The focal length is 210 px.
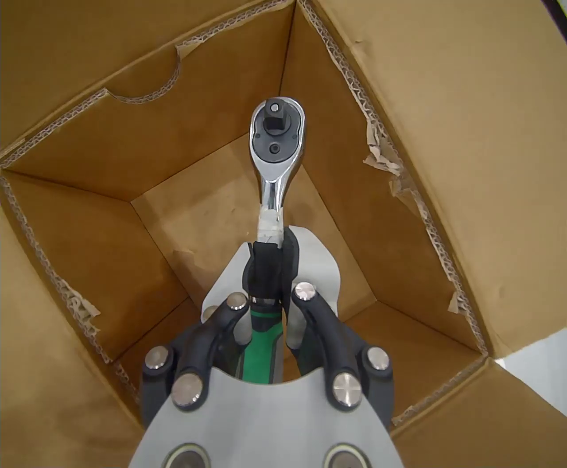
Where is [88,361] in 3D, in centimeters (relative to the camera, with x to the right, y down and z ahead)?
(-11.2, 7.7, 11.9)

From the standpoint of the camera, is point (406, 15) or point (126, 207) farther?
point (126, 207)

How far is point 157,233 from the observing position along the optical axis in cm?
27.2

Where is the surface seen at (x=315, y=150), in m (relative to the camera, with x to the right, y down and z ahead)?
(0.040, -0.085, 0.228)

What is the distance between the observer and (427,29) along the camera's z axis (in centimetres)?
12.0

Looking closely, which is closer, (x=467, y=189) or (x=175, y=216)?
(x=467, y=189)

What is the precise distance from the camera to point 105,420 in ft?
0.379

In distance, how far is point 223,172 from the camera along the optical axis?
0.907 ft

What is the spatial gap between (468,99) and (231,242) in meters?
0.260

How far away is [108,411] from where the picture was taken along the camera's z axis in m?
0.117

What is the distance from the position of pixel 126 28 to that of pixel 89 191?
0.157 metres

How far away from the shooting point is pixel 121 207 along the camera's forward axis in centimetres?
24.2

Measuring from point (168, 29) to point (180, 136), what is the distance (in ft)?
0.330

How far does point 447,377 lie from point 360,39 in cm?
25.3

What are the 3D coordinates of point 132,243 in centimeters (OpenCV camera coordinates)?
(-15.5, 1.5, 22.5)

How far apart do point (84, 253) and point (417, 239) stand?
0.828 feet

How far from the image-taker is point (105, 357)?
0.129 meters

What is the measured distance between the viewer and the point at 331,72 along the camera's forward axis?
14.3 cm

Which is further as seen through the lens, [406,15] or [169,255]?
[169,255]

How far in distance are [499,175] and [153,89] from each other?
0.240 metres

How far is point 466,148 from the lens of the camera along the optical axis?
0.428 ft
